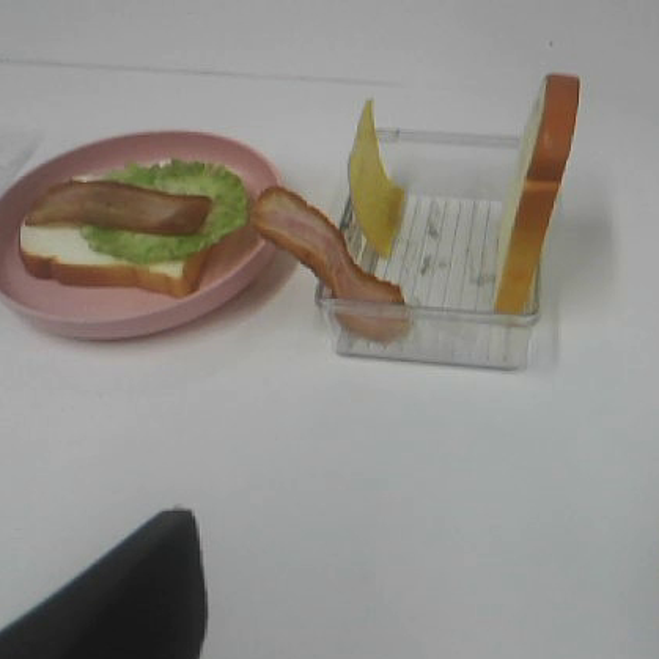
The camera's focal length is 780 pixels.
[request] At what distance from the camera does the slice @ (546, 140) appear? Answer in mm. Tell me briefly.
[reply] The slice @ (546, 140) appears at a camera distance of 439 mm.
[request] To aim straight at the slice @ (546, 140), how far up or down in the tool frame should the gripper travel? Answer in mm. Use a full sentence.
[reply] In the wrist view, the vertical jog that puts the tool tip in line with the slice @ (546, 140) is 24 mm up.
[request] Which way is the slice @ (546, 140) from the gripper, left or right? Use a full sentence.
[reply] Compared with the jaws, the slice @ (546, 140) is off to the right.
